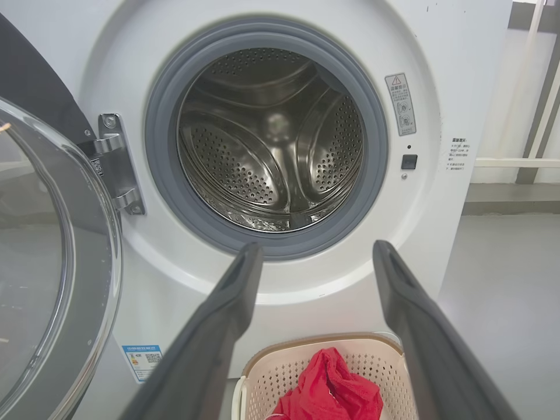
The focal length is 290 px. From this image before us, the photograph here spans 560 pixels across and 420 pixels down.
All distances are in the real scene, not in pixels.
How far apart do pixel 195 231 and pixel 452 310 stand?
2.485ft

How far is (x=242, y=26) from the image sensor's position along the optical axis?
0.36m

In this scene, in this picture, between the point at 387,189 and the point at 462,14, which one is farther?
the point at 387,189

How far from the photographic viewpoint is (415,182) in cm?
42.5

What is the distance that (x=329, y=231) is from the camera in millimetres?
466

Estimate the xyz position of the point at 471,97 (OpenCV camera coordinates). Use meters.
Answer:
(0.259, -0.154, 0.355)

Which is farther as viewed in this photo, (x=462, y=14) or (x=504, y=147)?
(x=504, y=147)

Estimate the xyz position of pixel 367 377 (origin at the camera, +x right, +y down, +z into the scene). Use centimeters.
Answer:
(17.6, 33.9, 53.4)

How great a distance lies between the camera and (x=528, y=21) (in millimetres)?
1070

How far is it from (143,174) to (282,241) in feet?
0.78

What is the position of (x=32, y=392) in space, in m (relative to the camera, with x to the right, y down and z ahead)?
(-0.242, 0.178, 0.284)

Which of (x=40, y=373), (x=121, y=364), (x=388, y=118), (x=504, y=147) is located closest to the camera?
(x=40, y=373)

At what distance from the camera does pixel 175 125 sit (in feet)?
1.37

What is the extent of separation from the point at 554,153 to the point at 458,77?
4.985 ft

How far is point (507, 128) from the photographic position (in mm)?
1279

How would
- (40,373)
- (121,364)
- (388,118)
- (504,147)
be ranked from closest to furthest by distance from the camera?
(40,373), (388,118), (121,364), (504,147)

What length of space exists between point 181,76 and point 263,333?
453 millimetres

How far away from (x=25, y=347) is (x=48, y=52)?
33.1 cm

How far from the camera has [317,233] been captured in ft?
1.55

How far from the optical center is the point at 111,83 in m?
0.40

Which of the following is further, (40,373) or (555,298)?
(555,298)

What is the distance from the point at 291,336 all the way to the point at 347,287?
0.16m

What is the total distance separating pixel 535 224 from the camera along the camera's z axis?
3.930ft
